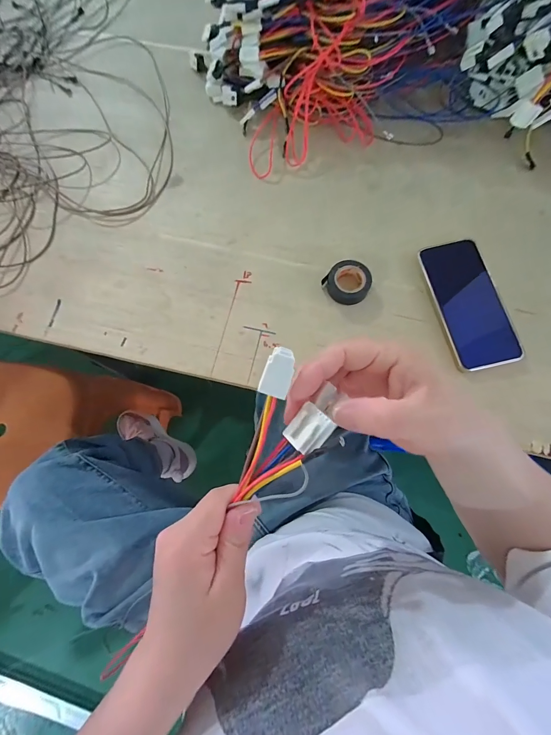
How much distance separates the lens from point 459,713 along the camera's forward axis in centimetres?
15.7

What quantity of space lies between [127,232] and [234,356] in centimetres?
23.3

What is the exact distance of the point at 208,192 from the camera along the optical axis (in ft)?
1.455

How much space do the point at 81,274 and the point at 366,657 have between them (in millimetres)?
485

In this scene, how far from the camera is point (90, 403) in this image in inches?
26.59

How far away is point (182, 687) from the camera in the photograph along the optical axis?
0.602ft

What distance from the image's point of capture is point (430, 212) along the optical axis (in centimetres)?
40.7

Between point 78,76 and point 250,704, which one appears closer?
point 250,704

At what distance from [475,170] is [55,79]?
663mm

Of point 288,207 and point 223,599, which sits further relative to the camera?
point 288,207

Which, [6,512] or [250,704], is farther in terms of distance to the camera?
[6,512]

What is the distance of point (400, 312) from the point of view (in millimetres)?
385

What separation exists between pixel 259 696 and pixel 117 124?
0.682m

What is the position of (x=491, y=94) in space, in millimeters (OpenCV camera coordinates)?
(300, -378, 438)

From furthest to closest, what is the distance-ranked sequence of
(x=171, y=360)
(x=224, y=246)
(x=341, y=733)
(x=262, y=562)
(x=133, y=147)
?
(x=133, y=147) → (x=224, y=246) → (x=171, y=360) → (x=262, y=562) → (x=341, y=733)

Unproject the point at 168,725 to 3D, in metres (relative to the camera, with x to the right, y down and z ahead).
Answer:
(-0.061, 0.205, 0.181)

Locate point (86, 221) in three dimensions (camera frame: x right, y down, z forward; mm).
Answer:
(-260, -201, 436)

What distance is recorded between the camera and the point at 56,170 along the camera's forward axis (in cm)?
45.8

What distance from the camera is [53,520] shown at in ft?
1.266

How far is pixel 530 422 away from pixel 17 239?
673mm

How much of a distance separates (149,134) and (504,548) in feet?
2.183

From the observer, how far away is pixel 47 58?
0.519 m

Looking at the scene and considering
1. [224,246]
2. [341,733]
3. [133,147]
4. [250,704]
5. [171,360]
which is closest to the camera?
[341,733]
